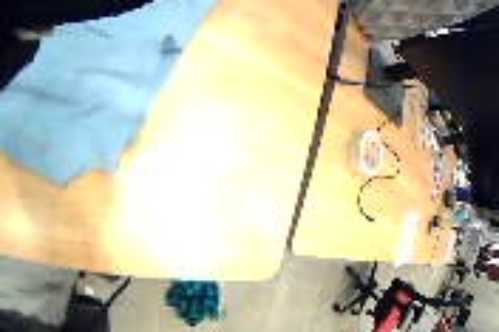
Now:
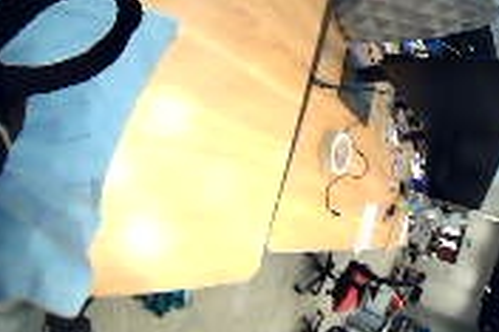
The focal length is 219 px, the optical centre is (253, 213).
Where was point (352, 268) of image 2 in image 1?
[396, 286]
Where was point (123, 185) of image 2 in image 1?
[145, 168]
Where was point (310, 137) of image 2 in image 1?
[335, 134]
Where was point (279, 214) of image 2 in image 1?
[304, 212]
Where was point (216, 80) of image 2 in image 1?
[233, 77]
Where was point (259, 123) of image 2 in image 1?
[278, 116]
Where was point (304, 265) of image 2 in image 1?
[346, 284]
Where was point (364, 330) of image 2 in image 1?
out of view
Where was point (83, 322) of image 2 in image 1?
[105, 307]
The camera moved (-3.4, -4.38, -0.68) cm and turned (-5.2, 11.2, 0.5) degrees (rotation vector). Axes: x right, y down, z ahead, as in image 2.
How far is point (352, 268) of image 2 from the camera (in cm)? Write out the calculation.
Match in image 1: (396, 286)
Lens distortion: too large to triangulate
Depth by eye ≈ 175.3 cm
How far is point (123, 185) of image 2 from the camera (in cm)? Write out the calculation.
Match in image 1: (145, 168)
Lens distortion: too large to triangulate
Depth by eye ≈ 22.0 cm
